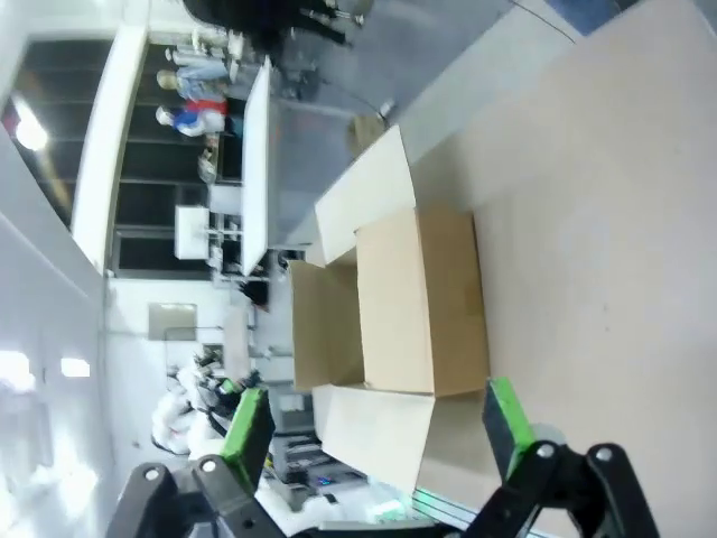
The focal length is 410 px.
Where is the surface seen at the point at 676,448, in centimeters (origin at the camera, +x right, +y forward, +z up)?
(29.9, 27.5, -16.1)

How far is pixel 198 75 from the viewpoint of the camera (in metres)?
4.363

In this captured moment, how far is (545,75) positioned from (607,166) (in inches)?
6.23

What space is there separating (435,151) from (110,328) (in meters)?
5.502

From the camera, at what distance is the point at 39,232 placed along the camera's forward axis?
2.498 meters

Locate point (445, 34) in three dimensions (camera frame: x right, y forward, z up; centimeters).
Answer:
(46.5, 188.6, 132.0)

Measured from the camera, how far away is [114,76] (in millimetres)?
4366

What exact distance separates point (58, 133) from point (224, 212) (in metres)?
2.637

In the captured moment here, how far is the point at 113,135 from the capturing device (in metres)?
4.444

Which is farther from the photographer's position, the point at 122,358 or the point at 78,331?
the point at 122,358

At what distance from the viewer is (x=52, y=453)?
236.9 cm

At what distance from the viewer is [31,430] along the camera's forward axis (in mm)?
2089

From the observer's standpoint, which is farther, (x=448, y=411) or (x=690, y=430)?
(x=448, y=411)

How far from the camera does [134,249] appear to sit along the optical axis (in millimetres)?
5109

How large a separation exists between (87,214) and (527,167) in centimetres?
545.4

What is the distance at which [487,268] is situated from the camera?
0.543 meters

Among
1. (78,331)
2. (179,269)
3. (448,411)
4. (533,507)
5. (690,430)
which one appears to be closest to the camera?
(533,507)

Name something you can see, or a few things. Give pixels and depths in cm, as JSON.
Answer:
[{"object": "box", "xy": [387, 304], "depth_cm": 54.3}]
